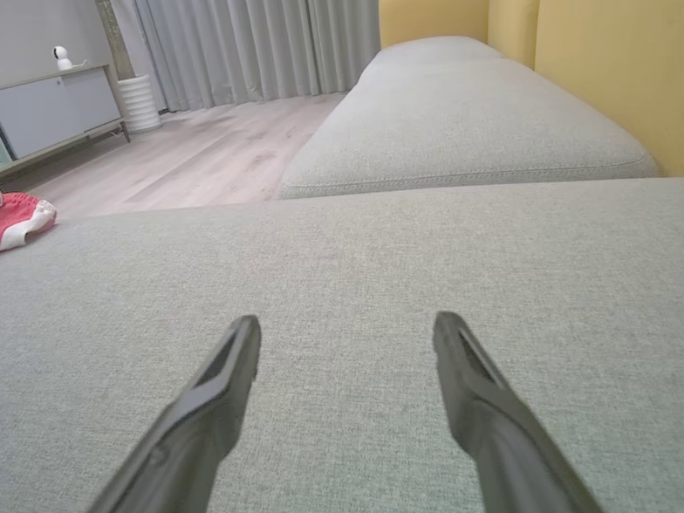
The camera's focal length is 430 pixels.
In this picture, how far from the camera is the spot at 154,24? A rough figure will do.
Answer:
The camera is 371cm from the spot at 154,24.
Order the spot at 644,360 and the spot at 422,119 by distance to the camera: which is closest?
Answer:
The spot at 644,360 is nearer.
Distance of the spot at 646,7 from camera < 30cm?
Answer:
no
